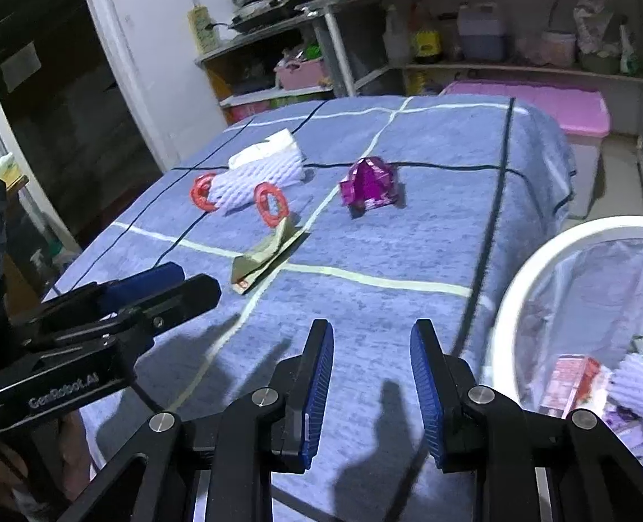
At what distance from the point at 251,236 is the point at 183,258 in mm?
85

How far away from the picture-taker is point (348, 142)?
426mm

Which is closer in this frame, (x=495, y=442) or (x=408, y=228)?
(x=495, y=442)

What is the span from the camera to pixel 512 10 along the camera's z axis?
830 mm

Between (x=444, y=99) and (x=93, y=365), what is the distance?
1.644 feet

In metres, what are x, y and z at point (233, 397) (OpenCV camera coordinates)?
(-0.058, 0.087, 0.206)

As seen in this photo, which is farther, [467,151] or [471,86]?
[471,86]

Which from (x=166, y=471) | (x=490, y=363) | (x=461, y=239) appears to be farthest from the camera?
(x=461, y=239)

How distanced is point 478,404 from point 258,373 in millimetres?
168

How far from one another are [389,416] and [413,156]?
27.1 cm

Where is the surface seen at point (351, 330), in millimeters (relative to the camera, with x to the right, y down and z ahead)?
(18, 44, 216)

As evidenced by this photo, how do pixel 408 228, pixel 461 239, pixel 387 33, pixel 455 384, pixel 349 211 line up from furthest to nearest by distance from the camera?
pixel 387 33
pixel 349 211
pixel 408 228
pixel 461 239
pixel 455 384

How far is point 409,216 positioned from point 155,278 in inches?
7.67

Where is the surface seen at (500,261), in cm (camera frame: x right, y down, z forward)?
(12.4, 0.1, 21.9)

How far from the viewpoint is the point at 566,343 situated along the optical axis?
0.787 ft

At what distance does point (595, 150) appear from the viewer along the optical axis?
2.068 feet

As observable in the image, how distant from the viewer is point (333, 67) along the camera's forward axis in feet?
3.277

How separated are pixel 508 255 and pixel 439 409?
0.627 feet

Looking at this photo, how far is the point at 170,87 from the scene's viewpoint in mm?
1269

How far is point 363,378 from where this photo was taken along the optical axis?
0.188 meters

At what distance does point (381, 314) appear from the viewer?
21.8cm

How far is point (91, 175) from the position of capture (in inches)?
105.24
